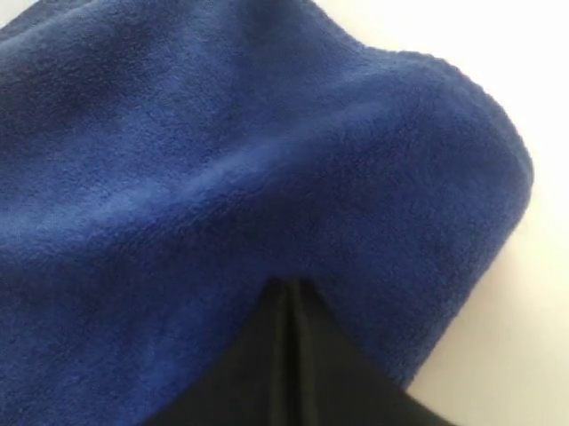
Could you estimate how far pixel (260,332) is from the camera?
0.087m.
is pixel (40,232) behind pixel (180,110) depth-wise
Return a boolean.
False
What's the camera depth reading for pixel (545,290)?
0.153m.
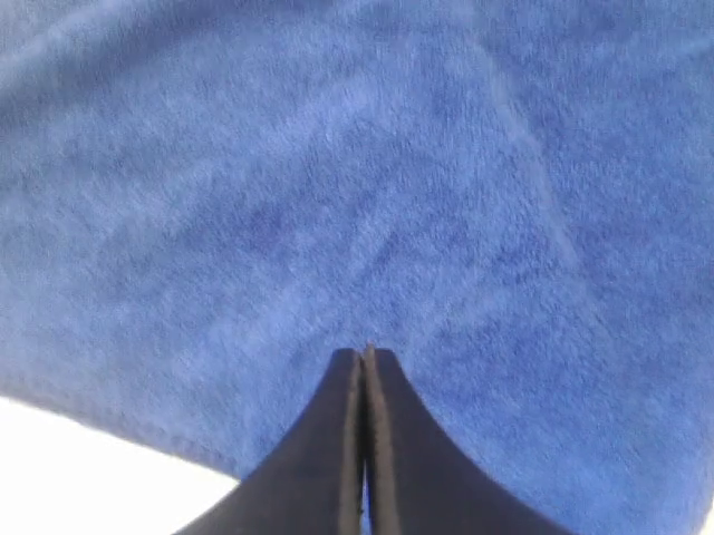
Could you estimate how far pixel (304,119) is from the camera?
0.177m.
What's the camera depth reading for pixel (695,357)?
0.162m.
